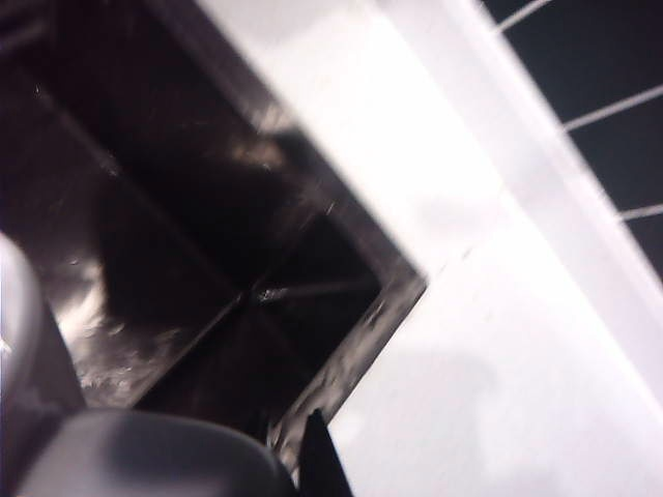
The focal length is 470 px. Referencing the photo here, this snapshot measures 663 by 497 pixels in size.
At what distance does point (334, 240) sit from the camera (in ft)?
0.941

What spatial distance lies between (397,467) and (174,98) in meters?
0.253

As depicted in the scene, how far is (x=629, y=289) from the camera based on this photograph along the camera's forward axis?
1.133 feet

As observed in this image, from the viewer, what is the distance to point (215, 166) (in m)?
0.309

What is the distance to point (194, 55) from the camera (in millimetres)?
245

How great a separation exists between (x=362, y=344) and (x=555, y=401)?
176 mm

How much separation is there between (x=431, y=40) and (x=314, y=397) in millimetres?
232

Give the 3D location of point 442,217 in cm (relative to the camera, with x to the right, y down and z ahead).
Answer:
(7.2, -2.0, 32.0)

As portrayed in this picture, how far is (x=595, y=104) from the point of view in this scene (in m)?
0.288

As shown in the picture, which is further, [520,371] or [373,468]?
[520,371]

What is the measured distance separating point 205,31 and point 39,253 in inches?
9.06

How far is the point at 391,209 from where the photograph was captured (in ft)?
0.980

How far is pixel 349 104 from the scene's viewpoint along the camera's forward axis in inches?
11.65

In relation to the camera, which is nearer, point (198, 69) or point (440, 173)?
point (198, 69)

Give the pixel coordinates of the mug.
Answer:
(21, 343)

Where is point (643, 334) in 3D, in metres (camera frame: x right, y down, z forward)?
(0.237, 0.068, 0.366)

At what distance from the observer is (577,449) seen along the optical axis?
1.151 feet

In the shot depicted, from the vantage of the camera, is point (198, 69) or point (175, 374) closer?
point (198, 69)
